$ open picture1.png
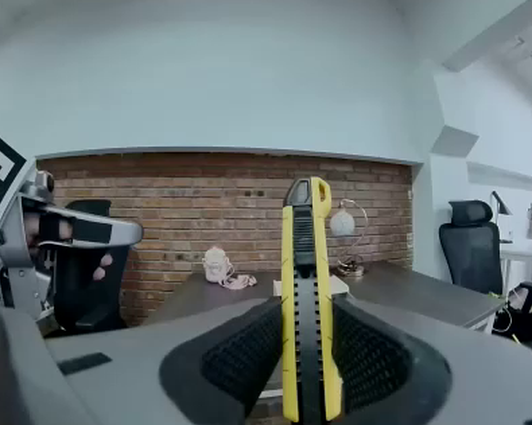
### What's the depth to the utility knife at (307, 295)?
approximately 11.0 cm

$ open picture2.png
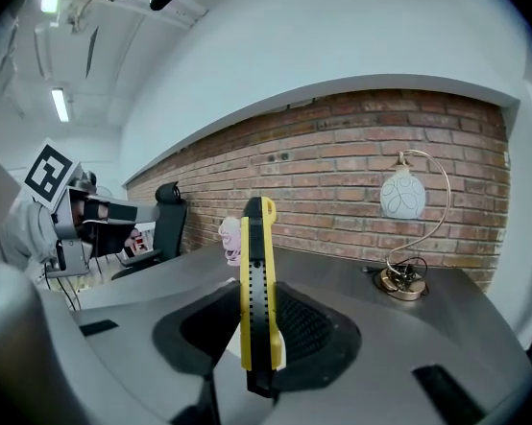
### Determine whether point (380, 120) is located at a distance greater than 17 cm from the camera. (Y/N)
Y

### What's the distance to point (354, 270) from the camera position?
approximately 46.5 cm

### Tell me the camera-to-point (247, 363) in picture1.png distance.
approximately 7.9 cm

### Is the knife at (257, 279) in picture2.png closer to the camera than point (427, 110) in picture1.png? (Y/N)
Y

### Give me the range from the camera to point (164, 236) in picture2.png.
approximately 101.4 cm

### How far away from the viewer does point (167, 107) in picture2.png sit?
approximately 92.7 cm

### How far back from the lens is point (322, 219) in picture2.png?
approximately 59.6 cm

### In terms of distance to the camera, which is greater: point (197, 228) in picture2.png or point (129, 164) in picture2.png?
point (129, 164) in picture2.png

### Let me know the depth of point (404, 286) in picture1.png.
approximately 74.4 cm

